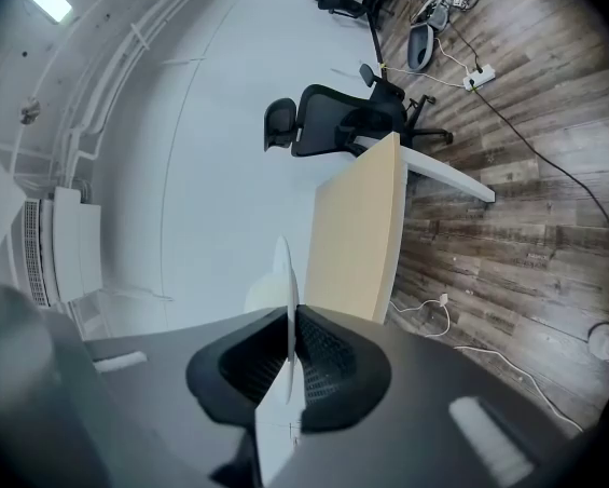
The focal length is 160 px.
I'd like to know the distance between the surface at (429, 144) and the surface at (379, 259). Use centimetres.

That's roughly 111.2 centimetres.

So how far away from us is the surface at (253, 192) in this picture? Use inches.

Roughly 51.4 inches.

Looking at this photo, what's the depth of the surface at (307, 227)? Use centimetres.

Around 140.9 centimetres.

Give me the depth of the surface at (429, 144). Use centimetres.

Maybe 89.3 centimetres.

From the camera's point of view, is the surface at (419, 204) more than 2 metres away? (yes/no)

no

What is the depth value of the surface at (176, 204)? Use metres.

I'd estimate 1.223 metres.

